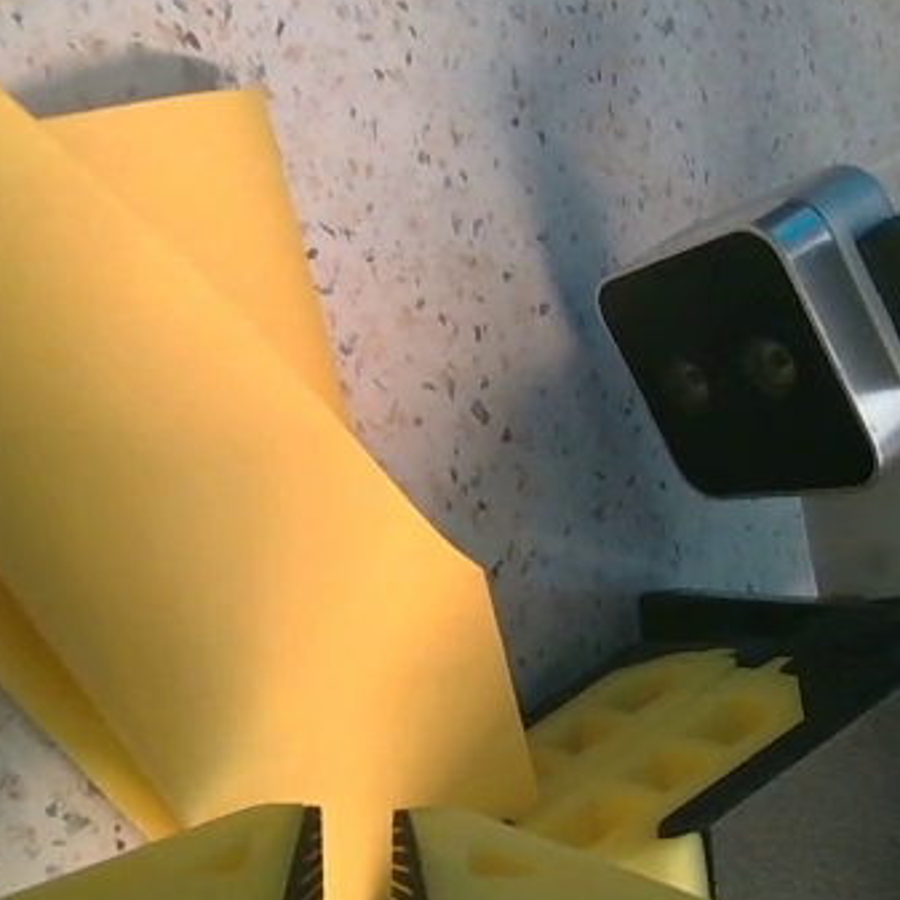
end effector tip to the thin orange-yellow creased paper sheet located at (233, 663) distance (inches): 0.9
